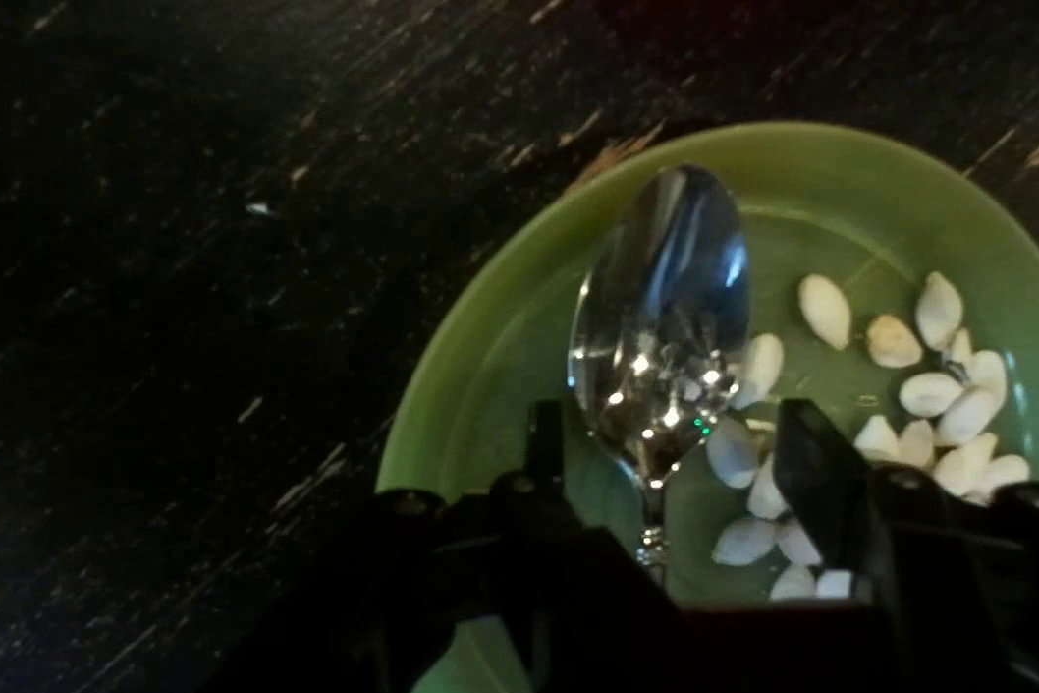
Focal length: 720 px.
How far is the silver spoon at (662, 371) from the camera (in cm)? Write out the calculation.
Actual span ≈ 3.9 cm
Edges: (567, 357), (739, 383)
Span in pixels = √((739 − 567)² + (383 − 357)²) = 174 px
Distance from the camera = focal length × actual span / span in pixels = 720 × 3.9 / 174 = 16.1 cm
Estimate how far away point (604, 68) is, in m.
0.166
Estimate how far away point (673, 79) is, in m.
0.170
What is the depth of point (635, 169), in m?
0.153
